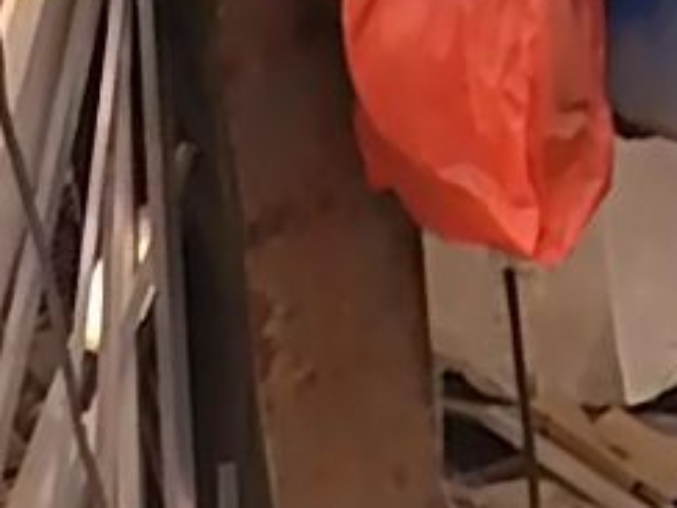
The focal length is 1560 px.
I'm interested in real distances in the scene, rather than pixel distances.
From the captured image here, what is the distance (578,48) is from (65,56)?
468 millimetres

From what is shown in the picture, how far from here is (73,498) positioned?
1.423m

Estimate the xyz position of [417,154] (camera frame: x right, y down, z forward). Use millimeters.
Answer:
(55, -70, 1094)

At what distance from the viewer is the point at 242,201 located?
1.270 meters

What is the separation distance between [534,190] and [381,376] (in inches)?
11.76

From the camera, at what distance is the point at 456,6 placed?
107.9 cm

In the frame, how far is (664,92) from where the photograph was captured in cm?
112.7

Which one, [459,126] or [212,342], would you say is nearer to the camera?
[459,126]

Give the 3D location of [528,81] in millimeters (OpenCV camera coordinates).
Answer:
(130, -118, 1063)

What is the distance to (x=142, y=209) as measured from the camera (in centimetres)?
142.9

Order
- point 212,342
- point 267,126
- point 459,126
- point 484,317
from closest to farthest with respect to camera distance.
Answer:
point 459,126 < point 267,126 < point 212,342 < point 484,317

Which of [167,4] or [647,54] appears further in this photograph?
[167,4]

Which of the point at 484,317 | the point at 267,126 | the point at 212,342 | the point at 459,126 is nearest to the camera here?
the point at 459,126

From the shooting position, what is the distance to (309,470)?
1324mm

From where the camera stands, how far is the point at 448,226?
3.781ft

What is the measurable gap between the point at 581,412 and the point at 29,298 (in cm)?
127.0

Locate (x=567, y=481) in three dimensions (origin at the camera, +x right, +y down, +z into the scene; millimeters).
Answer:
(322, 320, 2186)

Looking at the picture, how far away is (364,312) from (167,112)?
0.893 feet

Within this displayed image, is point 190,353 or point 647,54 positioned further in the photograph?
point 190,353

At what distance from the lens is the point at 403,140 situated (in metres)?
1.100

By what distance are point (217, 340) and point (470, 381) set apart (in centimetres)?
105.6

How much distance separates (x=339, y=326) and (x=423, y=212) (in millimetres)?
153

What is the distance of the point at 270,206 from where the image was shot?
4.143 feet
